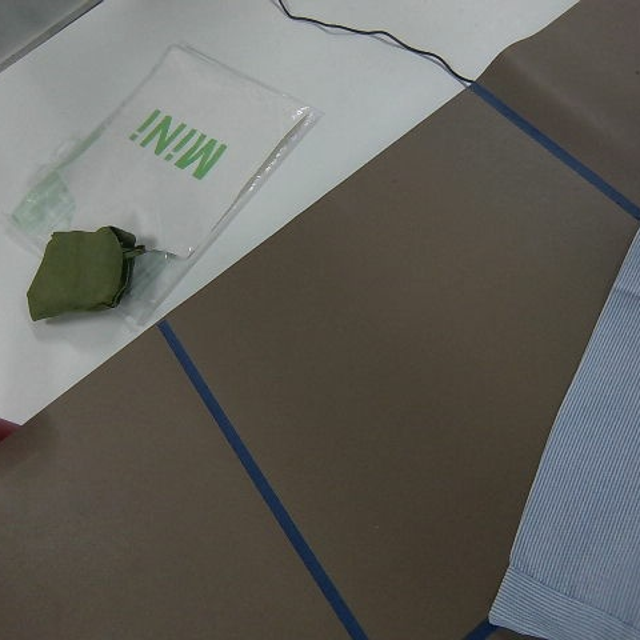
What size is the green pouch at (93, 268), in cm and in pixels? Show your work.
Physical size ≈ 12.1 cm
Edge pixels: (35, 277), (132, 263)
Size in pixels = √((132 - 35)² + (277 - 263)²) = 98 px
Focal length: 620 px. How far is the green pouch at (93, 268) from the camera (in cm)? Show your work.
Distance = focal length × physical size / size in pixels = 620 × 12.1 / 98 = 76.6 cm
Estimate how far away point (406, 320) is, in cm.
55.4
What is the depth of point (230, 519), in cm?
51.2
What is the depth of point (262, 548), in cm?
49.7
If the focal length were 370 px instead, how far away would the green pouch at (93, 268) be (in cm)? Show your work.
Distance = focal length × physical size / size in pixels = 370 × 12.1 / 98 = 45.7 cm
